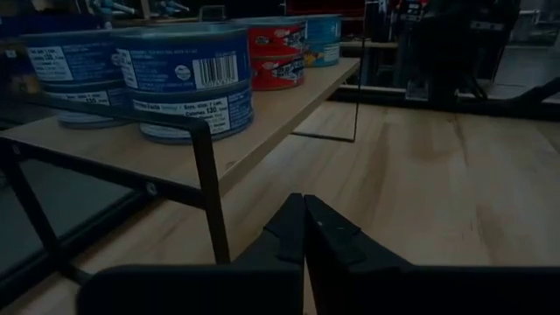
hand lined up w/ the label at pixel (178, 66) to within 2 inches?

no

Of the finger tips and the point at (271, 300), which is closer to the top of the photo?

the finger tips

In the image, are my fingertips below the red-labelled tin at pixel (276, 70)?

yes

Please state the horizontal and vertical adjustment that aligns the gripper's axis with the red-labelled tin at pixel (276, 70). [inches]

left by 0.6, then up by 1.7

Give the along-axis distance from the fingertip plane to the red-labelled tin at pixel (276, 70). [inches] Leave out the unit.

7.7

